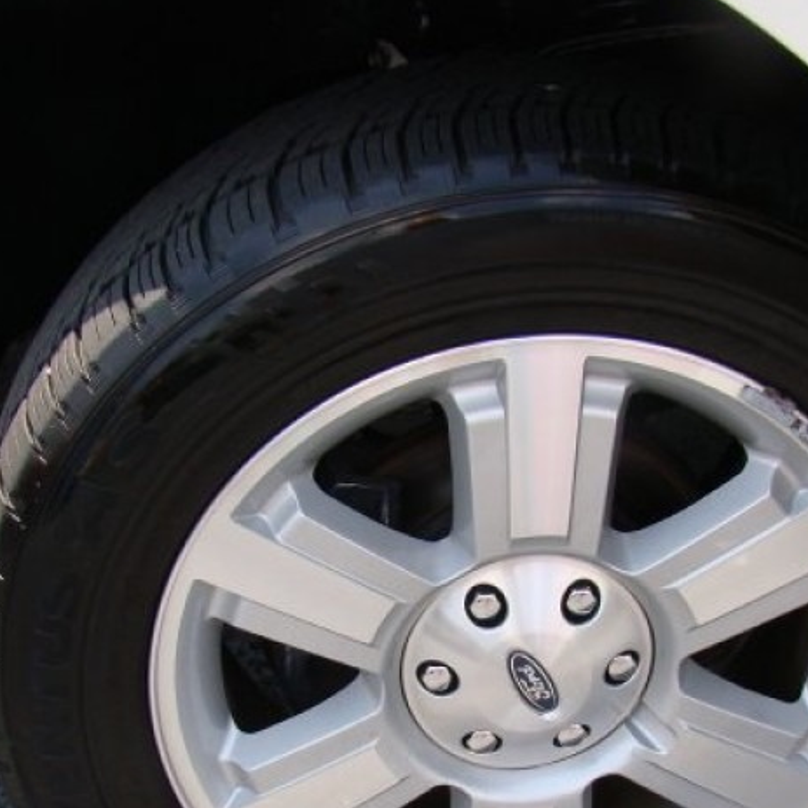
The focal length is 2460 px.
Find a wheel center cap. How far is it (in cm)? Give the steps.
Position in the image: (527, 660)
Edge pixels: (404, 697), (648, 625)
Size in pixels = sqrt((648 - 404)**2 + (697 - 625)**2) = 254 px
Physical size ~ 18.6 cm
Depth = focal length * physical size / size in pixels = 2460 * 18.6 / 254 = 180.1 cm
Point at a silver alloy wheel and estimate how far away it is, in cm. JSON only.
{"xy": [547, 620], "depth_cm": 177.6}
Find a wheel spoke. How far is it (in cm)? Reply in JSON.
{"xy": [747, 554], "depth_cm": 175.6}
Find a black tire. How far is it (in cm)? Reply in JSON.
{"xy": [367, 301], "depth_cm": 163.3}
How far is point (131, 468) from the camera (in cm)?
168.3
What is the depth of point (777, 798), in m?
1.86
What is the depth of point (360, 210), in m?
1.62
